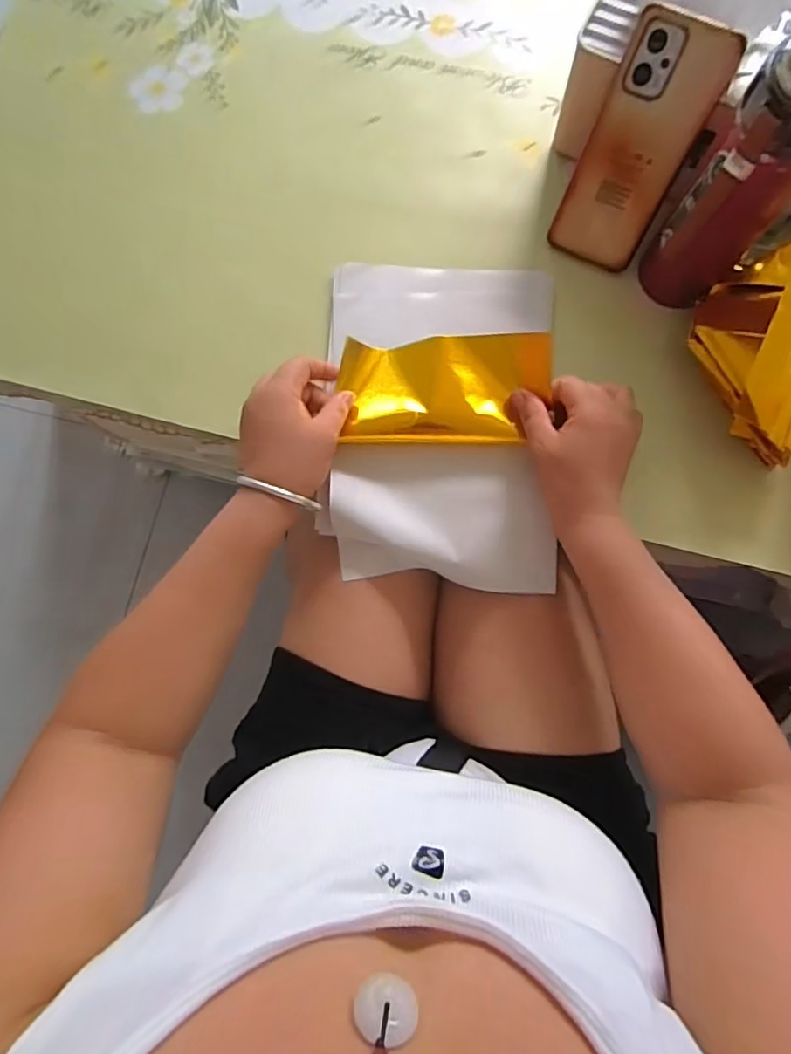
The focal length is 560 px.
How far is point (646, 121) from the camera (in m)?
0.434
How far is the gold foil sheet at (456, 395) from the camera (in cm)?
45.9
